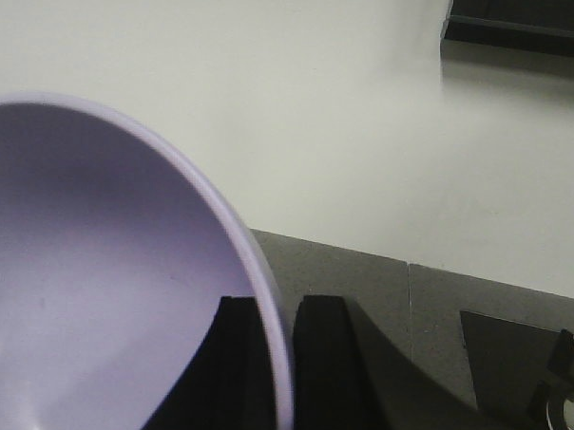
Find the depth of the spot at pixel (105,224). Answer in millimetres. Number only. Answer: 147
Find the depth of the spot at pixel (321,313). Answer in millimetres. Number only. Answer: 104
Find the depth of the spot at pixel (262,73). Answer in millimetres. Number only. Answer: 632
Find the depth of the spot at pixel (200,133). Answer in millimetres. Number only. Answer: 686
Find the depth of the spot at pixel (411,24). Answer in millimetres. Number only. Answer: 569
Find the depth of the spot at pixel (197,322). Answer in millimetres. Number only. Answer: 146
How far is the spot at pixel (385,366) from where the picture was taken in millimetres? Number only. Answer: 82
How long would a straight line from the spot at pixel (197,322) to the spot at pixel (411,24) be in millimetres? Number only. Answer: 529
